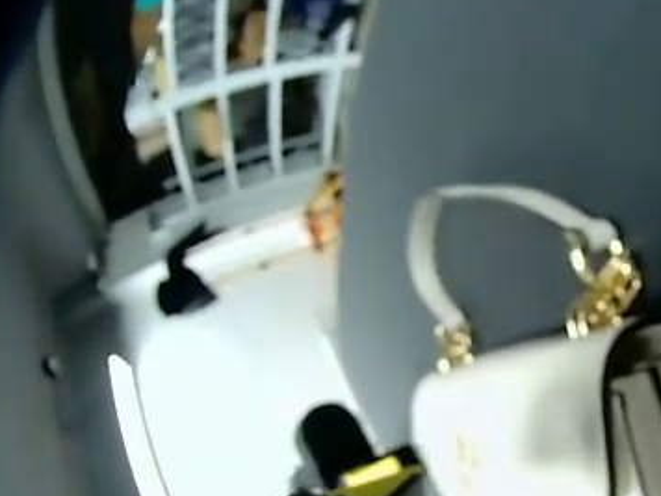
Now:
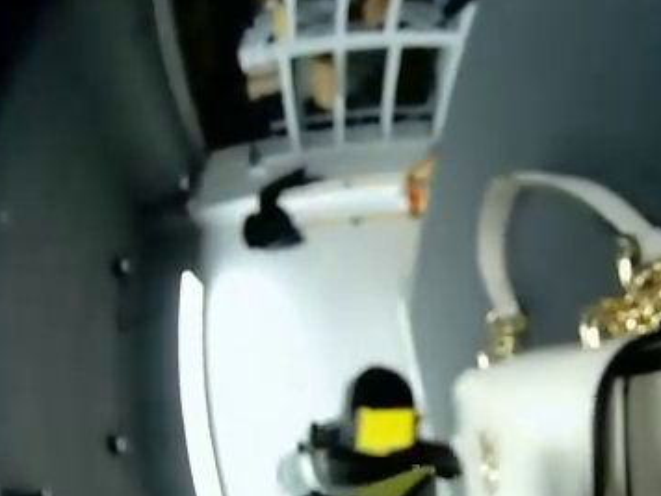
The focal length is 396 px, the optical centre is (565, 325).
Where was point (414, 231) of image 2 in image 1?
[327, 264]
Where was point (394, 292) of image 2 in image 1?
[316, 329]
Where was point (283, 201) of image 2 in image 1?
[189, 261]
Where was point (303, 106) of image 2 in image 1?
[193, 159]
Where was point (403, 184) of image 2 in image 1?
[302, 219]
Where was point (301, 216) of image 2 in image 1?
[210, 272]
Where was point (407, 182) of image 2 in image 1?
[306, 217]
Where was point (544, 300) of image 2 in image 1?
[486, 305]
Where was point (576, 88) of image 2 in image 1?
[489, 99]
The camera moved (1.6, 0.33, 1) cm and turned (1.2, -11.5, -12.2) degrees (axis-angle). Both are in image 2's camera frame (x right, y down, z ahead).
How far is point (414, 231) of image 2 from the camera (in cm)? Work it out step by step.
Same point in image 1: (327, 264)
Lens distortion: too large to triangulate
Estimated depth ≈ 314.6 cm
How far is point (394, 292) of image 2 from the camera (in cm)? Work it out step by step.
Same point in image 1: (316, 329)
Lens distortion: too large to triangulate
Estimated depth ≈ 284.7 cm
